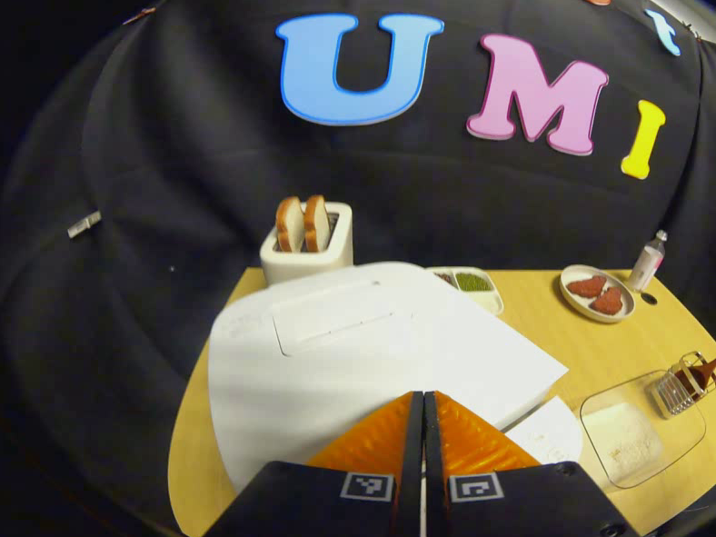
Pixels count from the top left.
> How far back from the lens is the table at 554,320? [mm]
Looks like 453 millimetres.
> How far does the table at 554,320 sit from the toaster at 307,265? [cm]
Roughly 45.9 centimetres.
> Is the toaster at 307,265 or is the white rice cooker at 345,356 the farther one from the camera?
Looks like the toaster.
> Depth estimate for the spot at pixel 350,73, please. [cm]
Around 43.4 centimetres.
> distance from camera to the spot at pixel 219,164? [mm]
About 528 millimetres from the camera.
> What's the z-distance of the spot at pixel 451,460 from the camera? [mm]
I'd say 78 millimetres.
